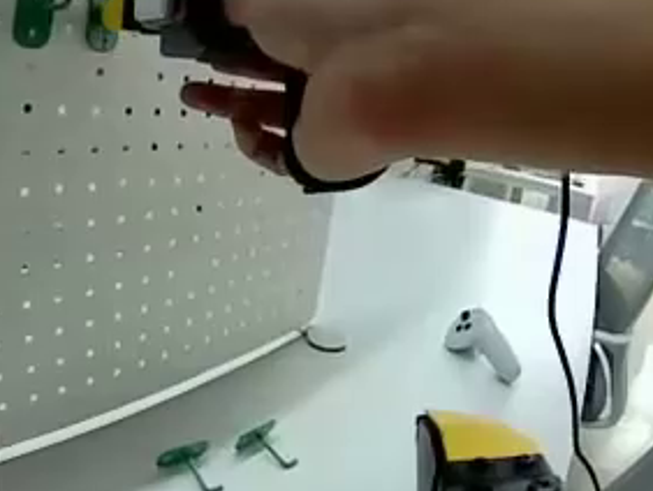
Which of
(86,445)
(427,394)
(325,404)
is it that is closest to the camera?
(86,445)

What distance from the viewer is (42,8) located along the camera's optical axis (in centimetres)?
22.3

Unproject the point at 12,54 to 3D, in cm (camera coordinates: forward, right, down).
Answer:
(21.8, -17.2, -10.7)

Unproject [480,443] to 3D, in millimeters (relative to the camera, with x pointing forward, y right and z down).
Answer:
(102, 37, 45)

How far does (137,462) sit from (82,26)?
318 mm

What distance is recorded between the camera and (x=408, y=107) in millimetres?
131

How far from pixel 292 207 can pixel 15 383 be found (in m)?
0.316

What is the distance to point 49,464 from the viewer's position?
11.81 inches

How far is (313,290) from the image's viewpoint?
0.597 metres

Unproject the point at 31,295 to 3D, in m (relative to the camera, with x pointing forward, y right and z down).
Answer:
(0.277, -0.189, 0.037)

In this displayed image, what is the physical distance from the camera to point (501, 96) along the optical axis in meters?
0.116

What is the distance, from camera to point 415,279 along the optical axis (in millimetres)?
871

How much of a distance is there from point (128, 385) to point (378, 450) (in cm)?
22.6

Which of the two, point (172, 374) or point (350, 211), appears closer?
point (172, 374)

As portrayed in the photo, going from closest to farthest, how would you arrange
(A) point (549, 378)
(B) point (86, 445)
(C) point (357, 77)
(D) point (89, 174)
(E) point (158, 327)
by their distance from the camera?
(C) point (357, 77), (D) point (89, 174), (B) point (86, 445), (E) point (158, 327), (A) point (549, 378)

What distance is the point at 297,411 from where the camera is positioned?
449 millimetres

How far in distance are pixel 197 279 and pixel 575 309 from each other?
0.730m

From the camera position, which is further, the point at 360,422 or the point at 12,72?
the point at 360,422

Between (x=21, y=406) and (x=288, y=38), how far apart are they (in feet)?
1.015

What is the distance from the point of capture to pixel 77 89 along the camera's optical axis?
0.861 feet

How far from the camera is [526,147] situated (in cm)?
12.1

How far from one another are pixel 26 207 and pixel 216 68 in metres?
0.148

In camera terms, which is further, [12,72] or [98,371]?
[98,371]
